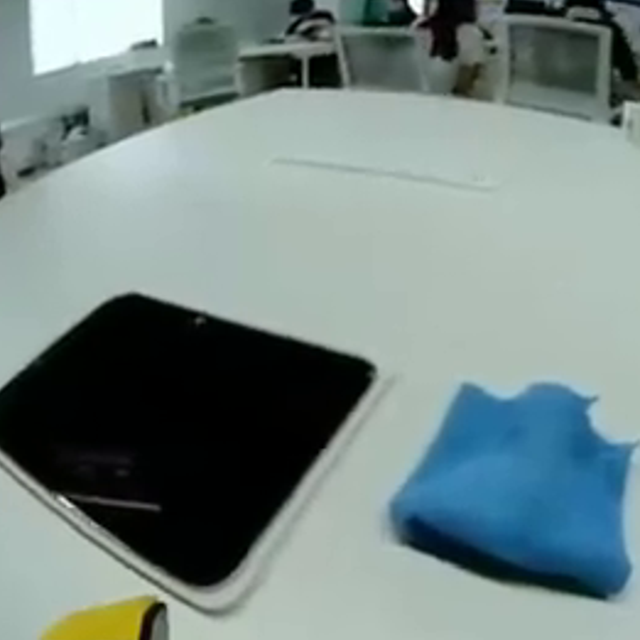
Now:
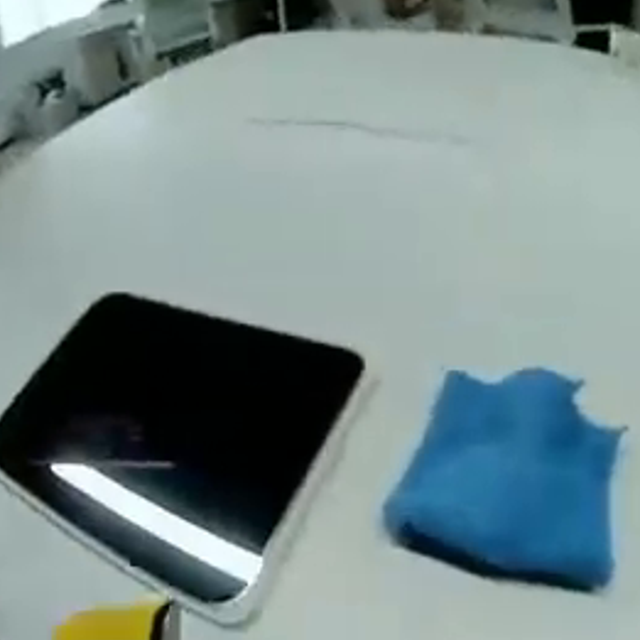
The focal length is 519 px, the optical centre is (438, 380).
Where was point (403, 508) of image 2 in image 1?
[410, 504]
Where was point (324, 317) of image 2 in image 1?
[338, 326]
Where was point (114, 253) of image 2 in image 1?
[130, 259]
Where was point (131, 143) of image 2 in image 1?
[155, 169]
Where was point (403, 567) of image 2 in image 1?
[405, 565]
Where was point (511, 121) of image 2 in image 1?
[525, 178]
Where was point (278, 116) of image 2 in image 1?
[301, 158]
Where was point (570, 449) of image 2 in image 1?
[583, 460]
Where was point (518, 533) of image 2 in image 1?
[530, 531]
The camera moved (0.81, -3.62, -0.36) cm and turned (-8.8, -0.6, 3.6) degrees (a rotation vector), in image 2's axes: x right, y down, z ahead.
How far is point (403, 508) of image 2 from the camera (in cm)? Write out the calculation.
Match in image 1: (410, 504)
Lens distortion: small
Corrected for the turn = (410, 504) rotated by (8.8, 0.6, -3.6) degrees = (421, 423)
Shift in y = 423 − 508 = -85 px
Pixels from centre = 423 − 380 = 43 px
Depth = (focal length × move down − pixels from centre × move ahead) / shift = (519 × (-3.62) − 43 × (-0.36)) / (-85) = (-1878.78 − (-15.48)) / (-85) = -1863.3 / (-85) = 21.9 cm
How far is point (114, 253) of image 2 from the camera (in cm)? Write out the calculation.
Match in image 1: (130, 259)
Lens distortion: too large to triangulate
Depth by eye ≈ 37.9 cm
